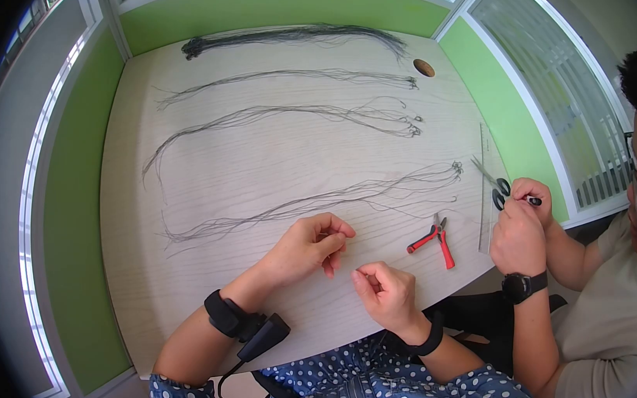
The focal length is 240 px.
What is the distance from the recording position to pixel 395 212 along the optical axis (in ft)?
1.134

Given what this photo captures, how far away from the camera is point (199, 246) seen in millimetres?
281

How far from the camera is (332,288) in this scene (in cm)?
30.3

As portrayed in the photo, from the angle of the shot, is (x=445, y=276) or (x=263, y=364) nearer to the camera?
(x=263, y=364)

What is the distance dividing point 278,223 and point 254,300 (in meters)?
0.109

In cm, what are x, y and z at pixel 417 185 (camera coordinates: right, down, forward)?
(16.1, -2.2, 36.6)

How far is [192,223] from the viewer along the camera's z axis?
285mm

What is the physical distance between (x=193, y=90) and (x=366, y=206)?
1.128 feet

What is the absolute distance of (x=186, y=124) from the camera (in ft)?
1.043

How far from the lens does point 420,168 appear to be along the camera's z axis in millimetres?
376

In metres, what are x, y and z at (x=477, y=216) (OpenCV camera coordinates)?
(0.298, 0.032, 0.378)

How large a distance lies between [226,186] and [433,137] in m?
0.366

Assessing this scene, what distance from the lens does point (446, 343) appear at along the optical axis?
0.852 feet

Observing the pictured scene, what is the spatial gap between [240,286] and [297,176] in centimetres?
17.0

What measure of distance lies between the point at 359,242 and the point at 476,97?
48.8 centimetres

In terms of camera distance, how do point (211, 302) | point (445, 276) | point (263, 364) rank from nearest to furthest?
point (211, 302) < point (263, 364) < point (445, 276)

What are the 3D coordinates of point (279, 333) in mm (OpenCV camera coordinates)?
(-47, 151, 237)

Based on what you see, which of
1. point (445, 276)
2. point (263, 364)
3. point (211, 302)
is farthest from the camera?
point (445, 276)

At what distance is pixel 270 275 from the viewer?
9.20 inches

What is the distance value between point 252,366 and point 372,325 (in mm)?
176

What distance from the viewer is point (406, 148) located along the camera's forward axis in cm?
38.3

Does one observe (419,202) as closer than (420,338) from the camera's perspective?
No
